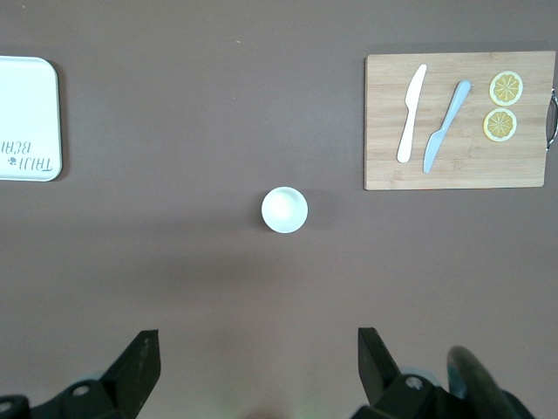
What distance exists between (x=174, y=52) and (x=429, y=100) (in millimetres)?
463

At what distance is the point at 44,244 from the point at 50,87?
0.295 m

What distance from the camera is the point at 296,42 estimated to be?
1.955 feet

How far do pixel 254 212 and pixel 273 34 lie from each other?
32.1 centimetres

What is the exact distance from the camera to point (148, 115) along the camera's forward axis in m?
0.615

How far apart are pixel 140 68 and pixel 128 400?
61.6cm

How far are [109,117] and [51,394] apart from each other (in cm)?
57.9

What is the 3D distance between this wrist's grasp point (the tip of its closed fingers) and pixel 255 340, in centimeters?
55.0

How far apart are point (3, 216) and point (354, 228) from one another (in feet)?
2.207

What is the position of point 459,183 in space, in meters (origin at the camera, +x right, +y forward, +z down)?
(0.332, 0.622, -0.050)

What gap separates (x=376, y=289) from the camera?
658 mm

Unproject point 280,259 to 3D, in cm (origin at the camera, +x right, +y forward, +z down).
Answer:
(-0.1, 65.1, 9.4)

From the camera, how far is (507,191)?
630 mm

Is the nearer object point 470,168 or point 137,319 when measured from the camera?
point 470,168

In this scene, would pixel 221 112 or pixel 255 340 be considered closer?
pixel 221 112

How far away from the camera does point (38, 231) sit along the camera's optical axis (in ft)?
2.120

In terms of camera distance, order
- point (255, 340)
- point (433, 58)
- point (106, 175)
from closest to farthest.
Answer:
1. point (433, 58)
2. point (106, 175)
3. point (255, 340)

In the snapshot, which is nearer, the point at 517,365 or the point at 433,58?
the point at 433,58

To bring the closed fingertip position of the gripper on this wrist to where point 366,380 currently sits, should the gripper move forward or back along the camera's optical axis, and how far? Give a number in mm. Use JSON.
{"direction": "back", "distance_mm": 32}

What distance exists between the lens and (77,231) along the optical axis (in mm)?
646

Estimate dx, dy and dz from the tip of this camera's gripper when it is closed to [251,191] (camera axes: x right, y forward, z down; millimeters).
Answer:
(-44, 470, -96)

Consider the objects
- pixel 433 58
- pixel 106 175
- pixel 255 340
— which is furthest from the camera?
pixel 255 340

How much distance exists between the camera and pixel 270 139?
2.034 feet

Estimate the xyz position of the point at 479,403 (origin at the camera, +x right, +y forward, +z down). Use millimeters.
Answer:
(55, 92, 53)

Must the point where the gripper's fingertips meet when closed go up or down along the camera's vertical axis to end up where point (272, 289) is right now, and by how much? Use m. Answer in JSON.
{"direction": "down", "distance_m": 0.093}

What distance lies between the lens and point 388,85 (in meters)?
0.595

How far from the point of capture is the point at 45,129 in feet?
2.006
